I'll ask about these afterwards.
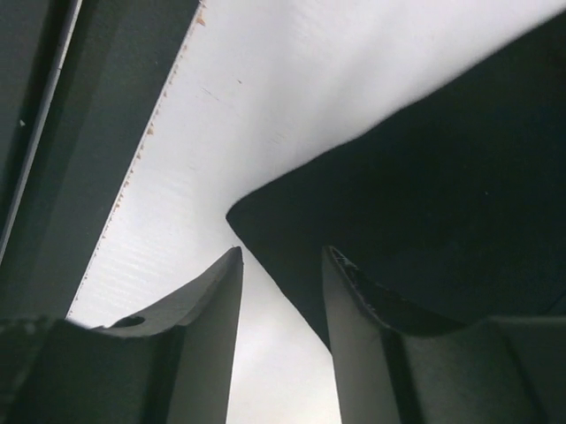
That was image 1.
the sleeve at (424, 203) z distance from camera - 16.3 cm.
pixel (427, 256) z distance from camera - 17.9 cm.
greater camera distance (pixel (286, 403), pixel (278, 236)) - Pixel (286, 403).
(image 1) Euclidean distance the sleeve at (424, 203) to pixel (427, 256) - 3.2 cm.
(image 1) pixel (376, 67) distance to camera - 13.0 cm.
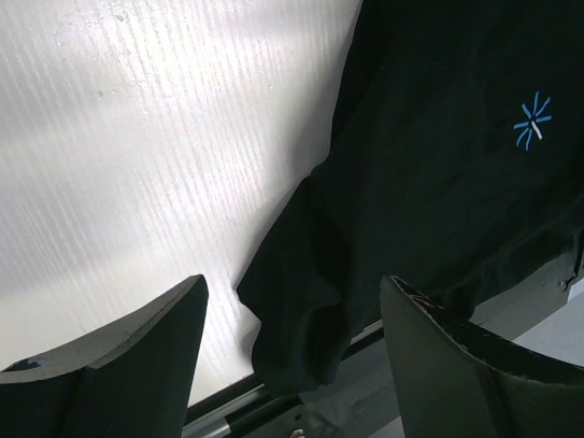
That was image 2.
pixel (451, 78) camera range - 25.4 cm.
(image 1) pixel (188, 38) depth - 11.8 cm.
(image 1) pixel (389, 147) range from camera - 14.7 cm.
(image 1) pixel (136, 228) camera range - 15.1 cm.
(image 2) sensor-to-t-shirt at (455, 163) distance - 33.8 cm.
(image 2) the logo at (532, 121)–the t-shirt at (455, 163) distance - 11.3 cm.
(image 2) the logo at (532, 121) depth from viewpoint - 38.7 cm.
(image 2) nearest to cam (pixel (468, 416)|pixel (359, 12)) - Pixel (468, 416).
